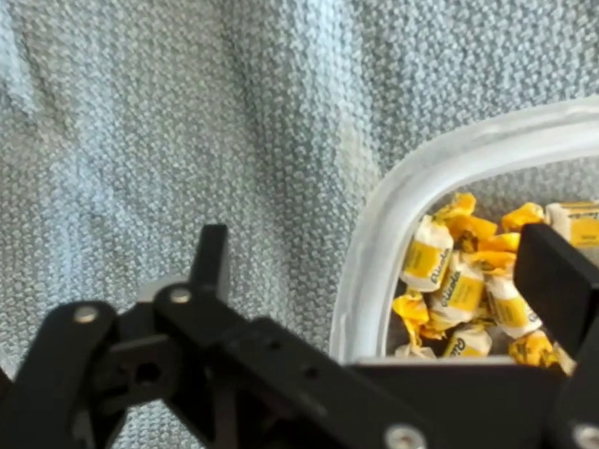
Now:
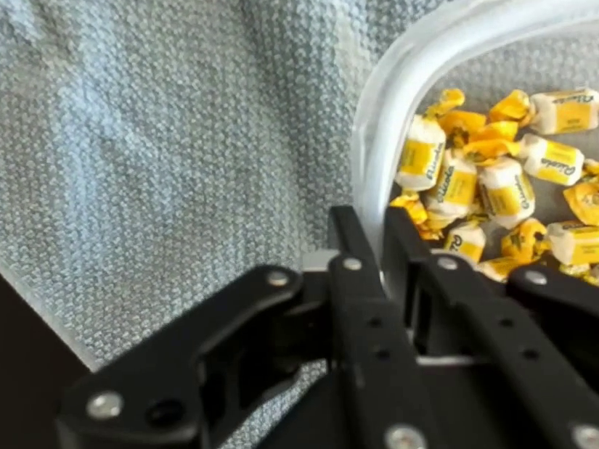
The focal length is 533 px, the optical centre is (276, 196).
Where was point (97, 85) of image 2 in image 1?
[91, 162]
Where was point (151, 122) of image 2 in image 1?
[143, 202]
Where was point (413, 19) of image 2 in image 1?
[418, 125]
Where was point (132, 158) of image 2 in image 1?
[121, 235]
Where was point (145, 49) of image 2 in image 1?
[143, 130]
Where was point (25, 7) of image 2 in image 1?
[25, 80]
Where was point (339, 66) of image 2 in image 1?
[339, 166]
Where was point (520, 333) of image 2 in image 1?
on the gripper
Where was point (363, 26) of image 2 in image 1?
[367, 126]
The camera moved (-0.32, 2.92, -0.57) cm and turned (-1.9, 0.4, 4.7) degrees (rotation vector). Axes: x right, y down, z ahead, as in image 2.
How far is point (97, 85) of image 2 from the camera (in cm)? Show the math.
Same point in image 1: (91, 162)
Lens distortion: small
Corrected for the turn = (91, 162) rotated by (1.9, -0.4, -4.7) degrees = (84, 160)
Parallax in y = 160 - 85 = 75 px
Pixels from centre = 160 - 196 = -36 px
Depth = (focal length × move down - pixels from centre × move ahead) / parallax = (533 × 2.92 - (-36) × (-0.57)) / 75 = (1556.36 - 20.52) / 75 = 1535.84 / 75 = 20.5 cm
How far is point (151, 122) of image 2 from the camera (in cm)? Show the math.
Same point in image 1: (143, 202)
Lens distortion: small
Corrected for the turn = (143, 202) rotated by (1.9, -0.4, -4.7) degrees = (139, 195)
Parallax in y = 195 - 122 = 73 px
Pixels from centre = 195 - 196 = -1 px
Depth = (focal length × move down - pixels from centre × move ahead) / parallax = (533 × 2.92 - (-1) × (-0.57)) / 73 = (1556.36 - 0.57) / 73 = 1555.79 / 73 = 21.3 cm
